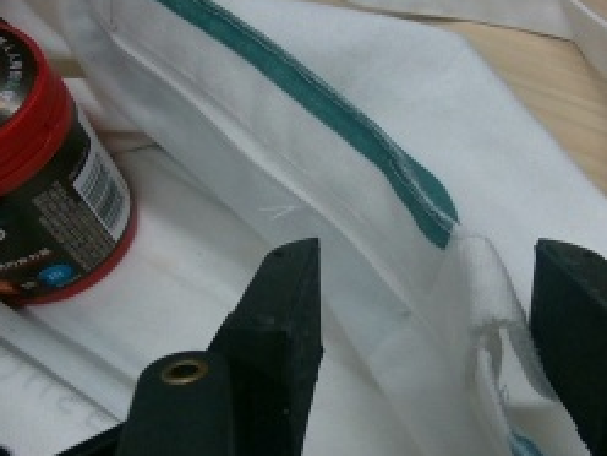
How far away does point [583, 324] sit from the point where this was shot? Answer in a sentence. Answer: The distance between the lens and point [583, 324] is 74 millimetres.
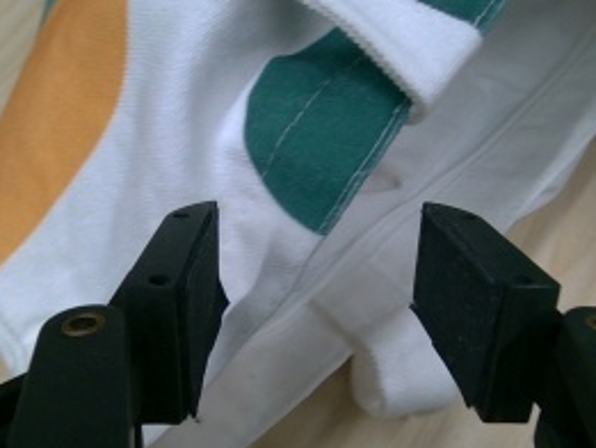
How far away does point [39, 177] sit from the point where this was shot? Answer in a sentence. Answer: The distance between the lens and point [39, 177] is 146 millimetres.
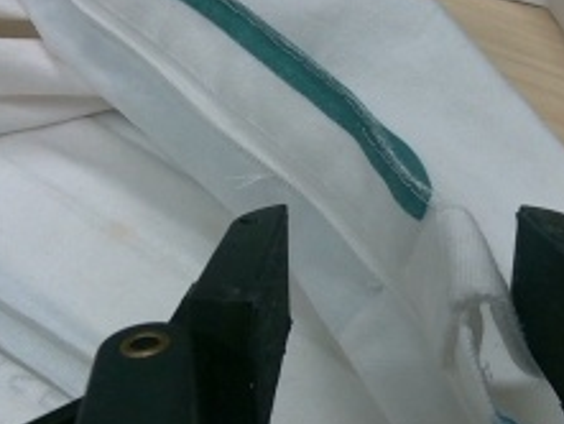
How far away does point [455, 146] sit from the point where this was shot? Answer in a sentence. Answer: The distance between the lens and point [455, 146] is 192 millimetres.
